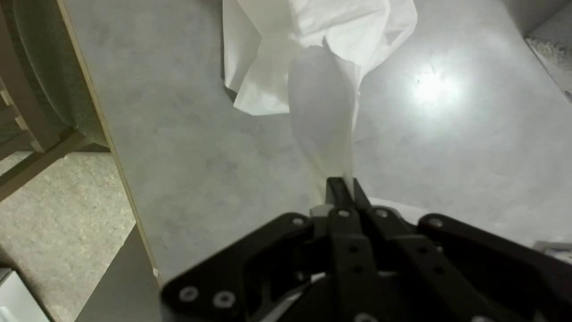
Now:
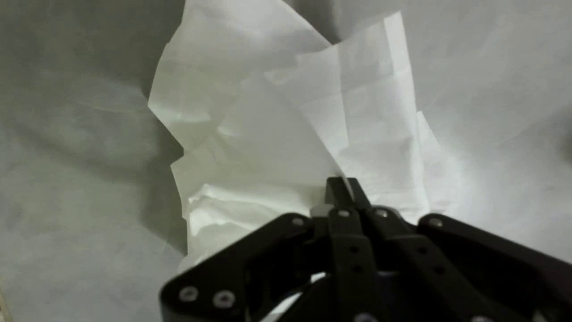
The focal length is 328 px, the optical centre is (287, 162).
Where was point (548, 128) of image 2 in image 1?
out of view
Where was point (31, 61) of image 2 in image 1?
out of view
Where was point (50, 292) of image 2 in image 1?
[131, 96]
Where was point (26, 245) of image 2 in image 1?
[114, 59]
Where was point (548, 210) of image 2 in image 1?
[487, 42]
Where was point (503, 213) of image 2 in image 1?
[454, 43]
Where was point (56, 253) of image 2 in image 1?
[134, 66]
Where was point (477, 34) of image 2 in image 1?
out of view
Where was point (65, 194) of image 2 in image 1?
[141, 18]
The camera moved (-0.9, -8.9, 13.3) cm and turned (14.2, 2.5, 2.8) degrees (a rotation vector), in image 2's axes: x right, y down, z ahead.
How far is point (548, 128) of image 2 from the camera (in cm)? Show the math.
Match in image 1: out of view, so can't triangulate
Depth by eye: about 24.9 cm
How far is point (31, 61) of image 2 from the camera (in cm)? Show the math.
Match in image 1: out of view, so can't triangulate
Depth by eye: about 24.2 cm
